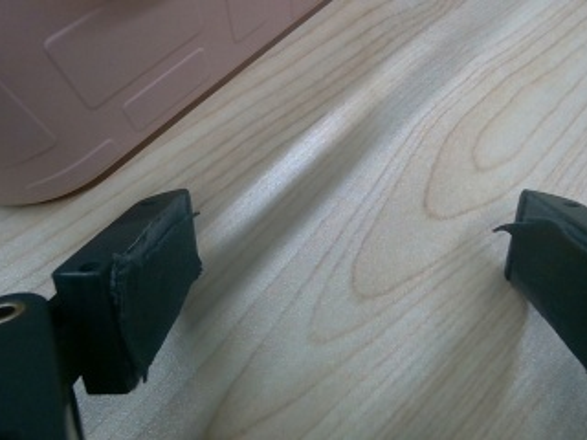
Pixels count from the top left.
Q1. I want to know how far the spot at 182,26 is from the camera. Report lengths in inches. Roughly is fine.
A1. 4 in

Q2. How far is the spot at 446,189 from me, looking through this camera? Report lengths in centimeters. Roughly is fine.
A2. 11 cm

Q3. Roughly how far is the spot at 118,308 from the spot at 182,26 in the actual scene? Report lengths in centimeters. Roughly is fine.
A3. 7 cm

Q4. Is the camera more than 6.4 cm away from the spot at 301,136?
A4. yes

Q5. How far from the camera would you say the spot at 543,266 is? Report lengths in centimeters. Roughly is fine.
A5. 8 cm

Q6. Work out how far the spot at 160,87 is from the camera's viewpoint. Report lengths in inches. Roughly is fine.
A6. 4 in

